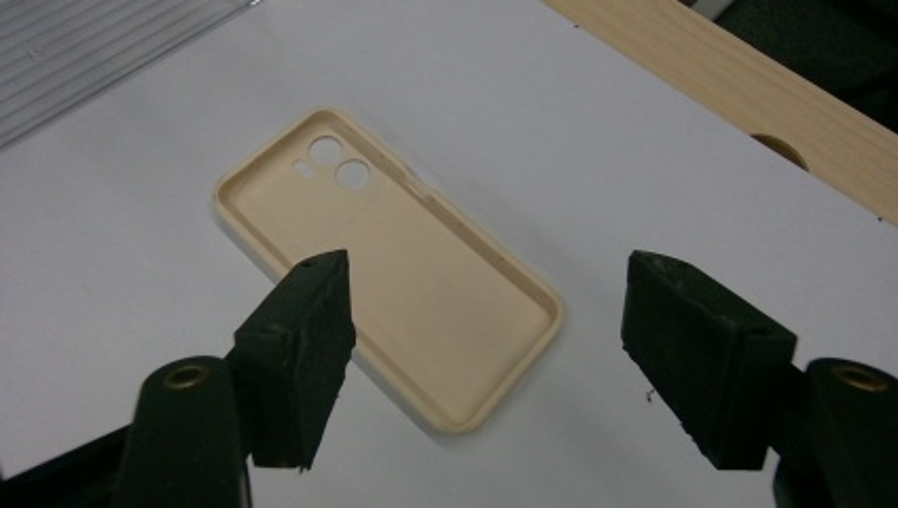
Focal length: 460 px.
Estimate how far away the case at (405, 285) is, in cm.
22.7
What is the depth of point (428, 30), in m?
0.280
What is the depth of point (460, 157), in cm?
24.7
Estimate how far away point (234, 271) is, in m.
0.217
